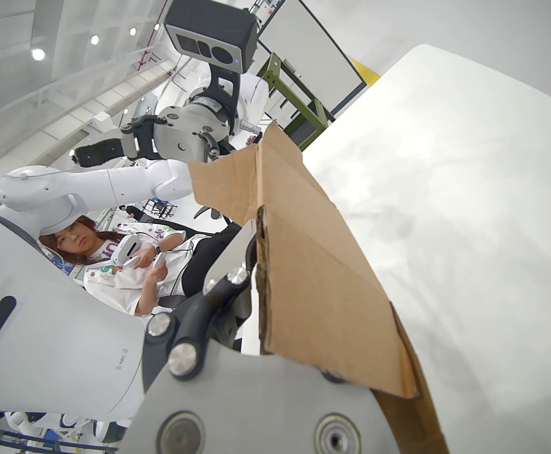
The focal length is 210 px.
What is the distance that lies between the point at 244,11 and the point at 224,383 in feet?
0.700

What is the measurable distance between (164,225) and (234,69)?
3.169 feet

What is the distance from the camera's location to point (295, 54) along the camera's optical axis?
1219 millimetres

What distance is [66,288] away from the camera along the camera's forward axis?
347 mm

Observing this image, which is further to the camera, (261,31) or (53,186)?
(261,31)

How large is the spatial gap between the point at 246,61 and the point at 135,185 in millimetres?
441

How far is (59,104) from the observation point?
13.403ft

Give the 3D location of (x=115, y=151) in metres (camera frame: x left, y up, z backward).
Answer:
(0.141, 0.058, -0.180)

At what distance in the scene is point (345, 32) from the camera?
2.032 metres

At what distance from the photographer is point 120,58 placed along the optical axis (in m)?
4.787

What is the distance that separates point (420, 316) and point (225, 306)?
0.795 ft

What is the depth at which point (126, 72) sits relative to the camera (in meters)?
5.177

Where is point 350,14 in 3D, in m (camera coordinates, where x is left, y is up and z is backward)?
(-0.888, 2.244, -2.138)

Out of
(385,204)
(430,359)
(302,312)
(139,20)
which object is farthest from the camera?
(139,20)

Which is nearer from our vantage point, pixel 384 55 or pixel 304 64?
pixel 304 64

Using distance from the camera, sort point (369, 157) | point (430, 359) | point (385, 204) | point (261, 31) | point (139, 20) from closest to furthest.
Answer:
point (430, 359)
point (385, 204)
point (369, 157)
point (261, 31)
point (139, 20)

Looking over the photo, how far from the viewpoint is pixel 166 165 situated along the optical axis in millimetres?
499

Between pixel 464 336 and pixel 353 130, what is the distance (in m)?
0.396

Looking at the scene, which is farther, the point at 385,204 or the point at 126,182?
the point at 126,182

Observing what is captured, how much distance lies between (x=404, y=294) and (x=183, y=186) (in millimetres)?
519

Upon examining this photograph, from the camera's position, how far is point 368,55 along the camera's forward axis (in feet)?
5.081

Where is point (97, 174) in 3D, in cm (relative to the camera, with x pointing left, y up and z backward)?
(38.6, 9.0, -44.0)

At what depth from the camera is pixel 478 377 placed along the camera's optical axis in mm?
154
